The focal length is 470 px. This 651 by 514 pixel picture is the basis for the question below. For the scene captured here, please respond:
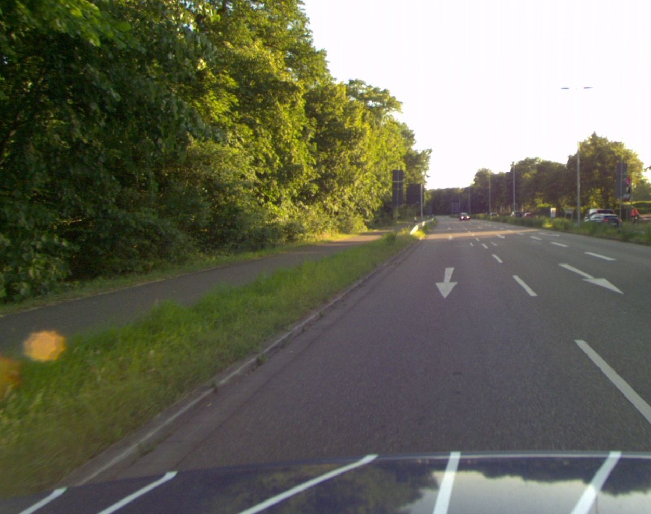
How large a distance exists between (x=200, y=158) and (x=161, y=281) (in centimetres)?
467

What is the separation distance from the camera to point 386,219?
181 feet

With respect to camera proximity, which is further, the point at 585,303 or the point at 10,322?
the point at 10,322

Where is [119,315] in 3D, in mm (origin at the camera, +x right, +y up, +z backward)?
(-3076, -888, -8835)

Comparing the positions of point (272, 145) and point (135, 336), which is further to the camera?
point (272, 145)

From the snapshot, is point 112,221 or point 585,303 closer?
point 585,303

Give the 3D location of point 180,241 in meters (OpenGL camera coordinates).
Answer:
(-3.48, 0.44, -13.62)

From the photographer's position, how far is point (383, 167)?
4349 cm

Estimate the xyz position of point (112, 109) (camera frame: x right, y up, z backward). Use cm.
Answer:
(-370, 273, -983)

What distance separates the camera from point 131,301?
33.3 ft

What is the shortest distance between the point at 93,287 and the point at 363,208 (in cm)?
3155

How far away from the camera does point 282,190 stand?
66.4 ft

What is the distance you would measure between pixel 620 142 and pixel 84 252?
67424 mm

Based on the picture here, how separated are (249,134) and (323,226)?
1113 centimetres

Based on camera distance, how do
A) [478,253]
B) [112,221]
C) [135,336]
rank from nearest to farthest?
[135,336] → [112,221] → [478,253]

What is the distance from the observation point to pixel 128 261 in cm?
1279

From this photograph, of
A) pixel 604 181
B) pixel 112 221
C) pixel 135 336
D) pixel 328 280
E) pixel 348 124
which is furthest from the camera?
pixel 604 181

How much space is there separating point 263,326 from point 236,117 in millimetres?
12218

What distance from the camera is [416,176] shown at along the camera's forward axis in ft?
249

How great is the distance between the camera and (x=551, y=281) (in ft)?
33.4

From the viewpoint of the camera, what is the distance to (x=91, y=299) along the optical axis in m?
10.3

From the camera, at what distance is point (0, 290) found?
9502mm

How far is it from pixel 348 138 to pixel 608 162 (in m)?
48.9
